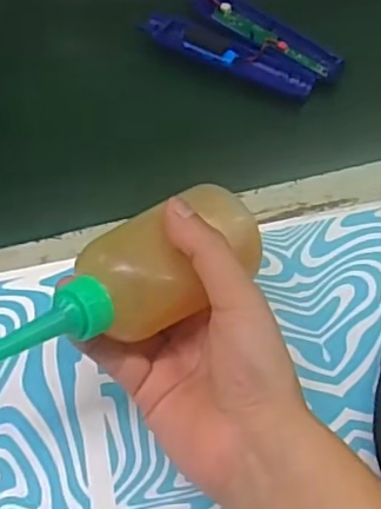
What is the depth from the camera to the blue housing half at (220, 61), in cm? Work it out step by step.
Edge pixels: (146, 21), (311, 93)
Real size across the line of sight ≈ 16.4 cm
Size in the image = √((311 - 146)² + (93 - 21)²) = 180 px
Focal length ≈ 690 px
Distance = focal length × real size / size in the image = 690 × 16.4 / 180 = 62.9 cm
